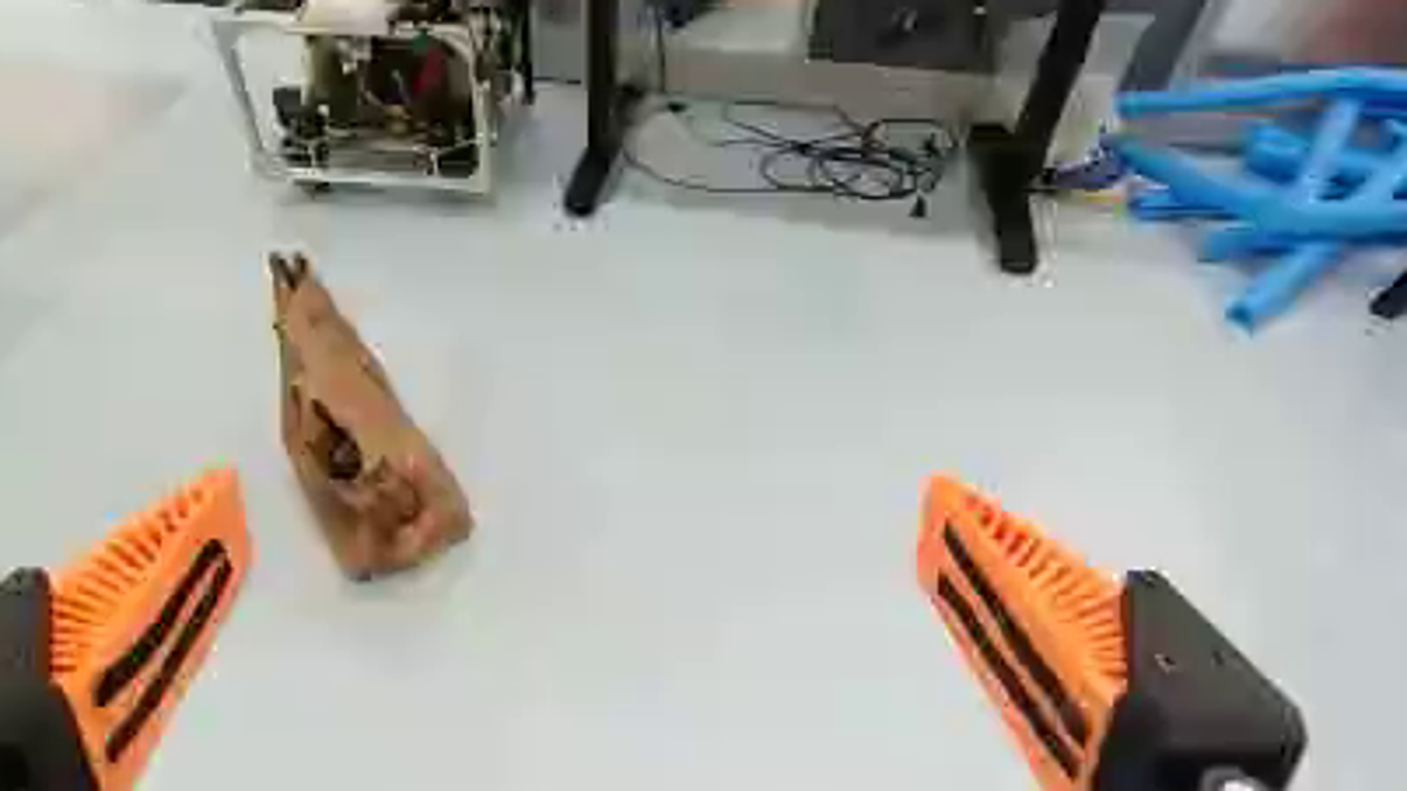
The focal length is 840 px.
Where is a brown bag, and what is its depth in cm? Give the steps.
Pixel: (386, 498)
Edges: (270, 267), (418, 561)
Apparent size = sqrt((418 - 270)^2 + (561 - 267)^2) = 329 px
Actual size: about 42.4 cm
Distance from the camera = focal length * actual size / apparent size = 840 * 42.4 / 329 = 108.3 cm
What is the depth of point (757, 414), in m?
1.34
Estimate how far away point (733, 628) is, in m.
1.07
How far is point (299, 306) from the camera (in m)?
1.06
